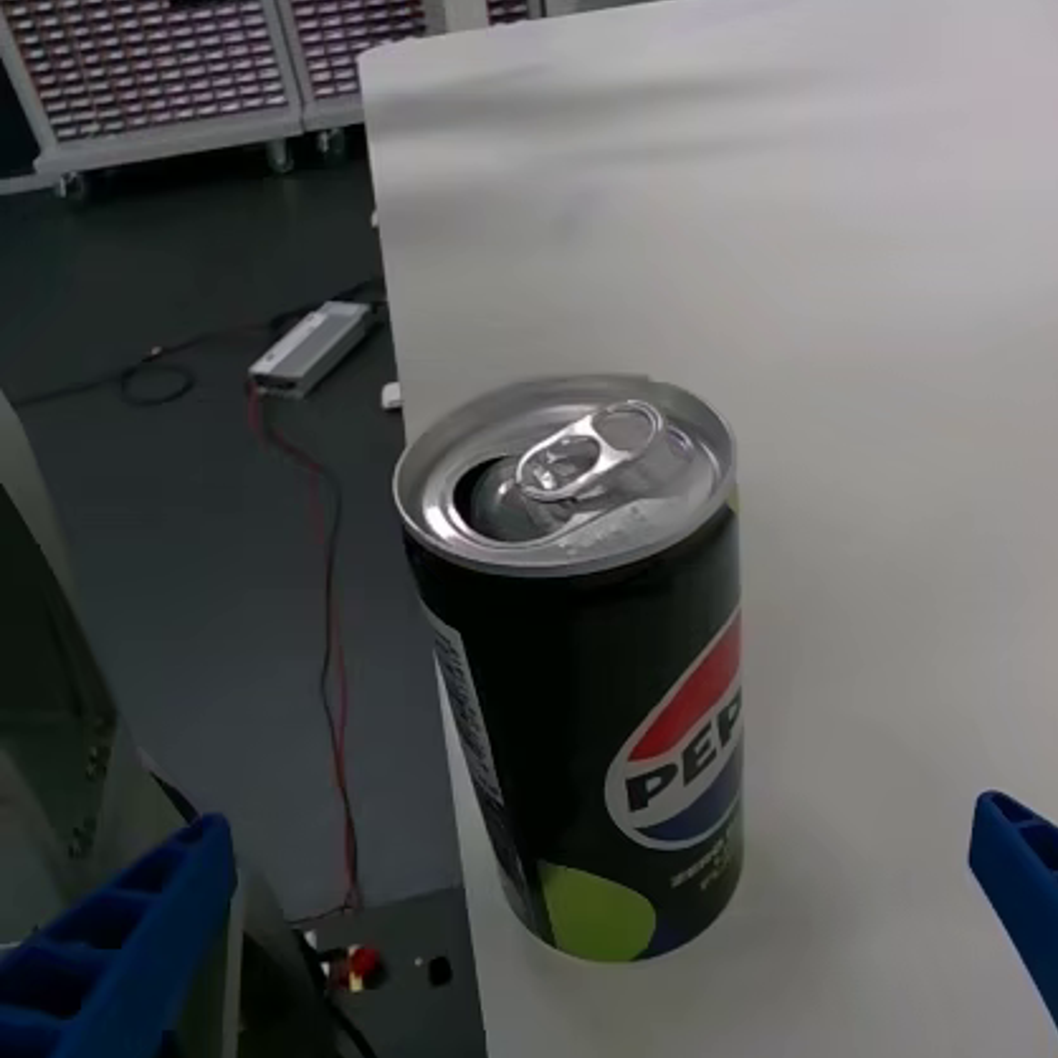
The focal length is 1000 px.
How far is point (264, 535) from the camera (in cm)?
175.4
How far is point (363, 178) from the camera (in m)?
3.246
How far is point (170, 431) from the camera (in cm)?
207.1
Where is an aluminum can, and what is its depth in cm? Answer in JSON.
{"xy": [591, 669], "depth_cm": 14.3}
